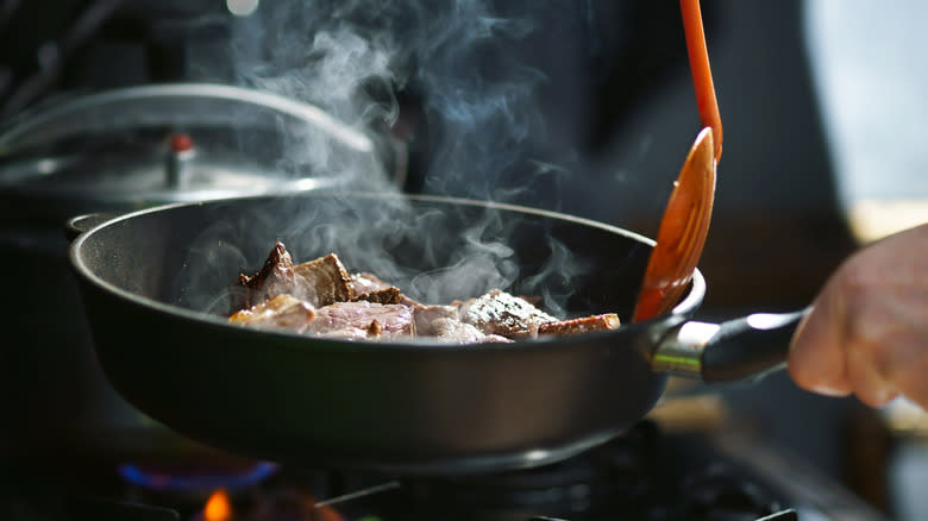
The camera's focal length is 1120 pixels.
Is the surface at column 64, row 433 nearer to the camera than the frying pan at column 409, row 377, or the other way round?
The frying pan at column 409, row 377.
Depth-wise, which is further back, the browned steak at column 362, row 320 or the pan handle at column 728, row 346?
The browned steak.
How far back from the lens is the surface at column 173, row 349? No need to be exact.
446 millimetres.
Tell me the distance from the viewpoint to the surface at column 296, row 399. No need to be exact.
436 millimetres.
depth of the surface at column 384, row 375
No need to be exact.
428 millimetres.
